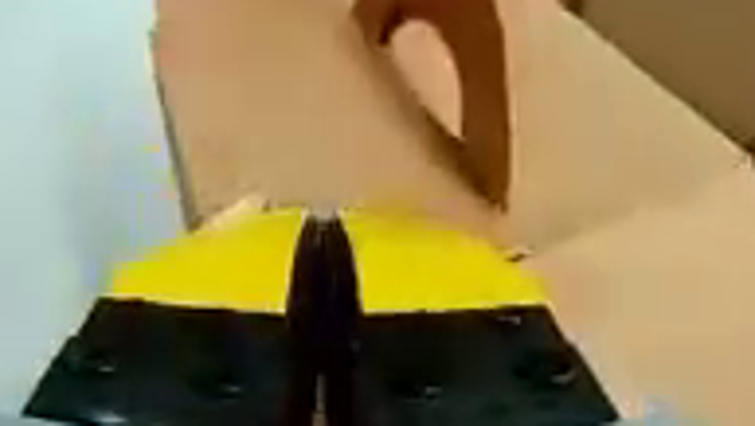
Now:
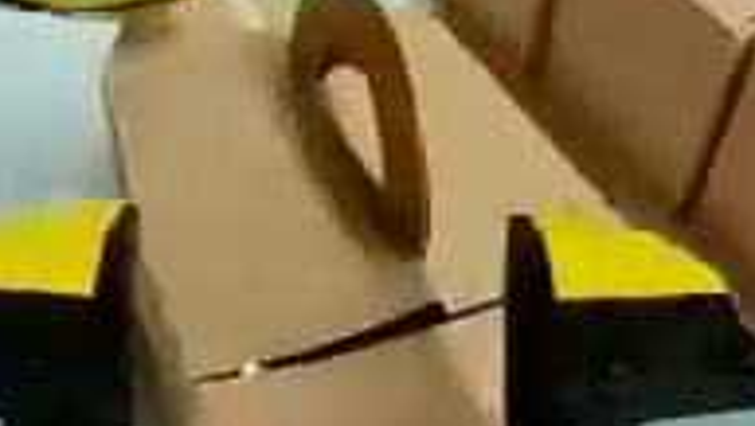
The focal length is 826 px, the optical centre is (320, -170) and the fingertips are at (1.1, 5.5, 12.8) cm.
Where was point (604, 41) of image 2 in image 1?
out of view
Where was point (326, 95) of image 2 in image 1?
[394, 56]
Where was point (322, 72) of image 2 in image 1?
[388, 32]
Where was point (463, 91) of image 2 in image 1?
[547, 28]
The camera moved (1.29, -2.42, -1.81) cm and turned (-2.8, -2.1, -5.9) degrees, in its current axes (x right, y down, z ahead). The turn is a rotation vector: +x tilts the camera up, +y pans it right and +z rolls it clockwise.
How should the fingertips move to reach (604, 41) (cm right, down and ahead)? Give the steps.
Match in image 1: out of view, so can't triangulate
Estimated depth ≈ 28.8 cm
Right of the camera ≈ 10.6 cm
Down from the camera ≈ 7.9 cm
Offset = (right, down, depth) − fingertips = (10.6, 7.9, 28.8) − (1.1, 5.5, 12.8) = (9.5, 2.4, 16.0) cm
Between the fingers? no
